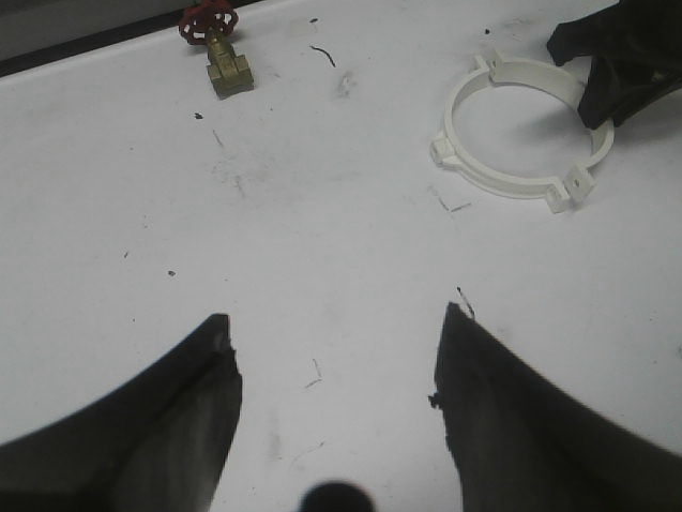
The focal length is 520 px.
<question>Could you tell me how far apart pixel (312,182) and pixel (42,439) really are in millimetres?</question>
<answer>around 348 mm</answer>
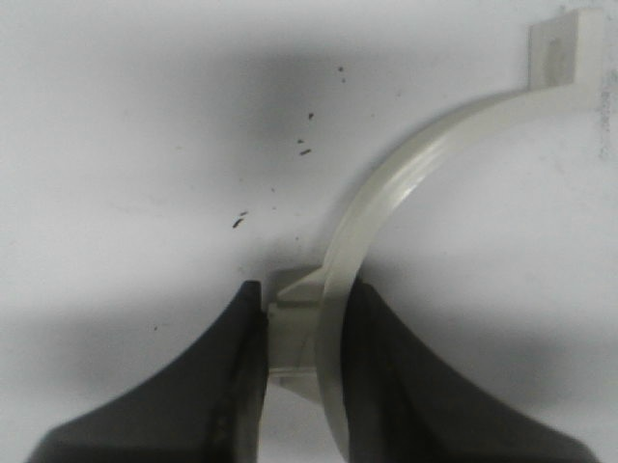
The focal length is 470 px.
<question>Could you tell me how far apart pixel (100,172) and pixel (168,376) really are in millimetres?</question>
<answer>around 68 mm</answer>
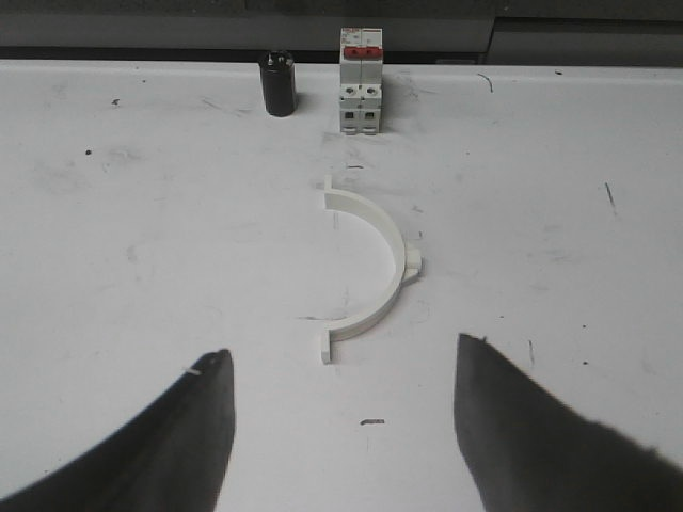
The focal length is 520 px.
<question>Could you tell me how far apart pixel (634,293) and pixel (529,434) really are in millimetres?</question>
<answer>around 356 mm</answer>
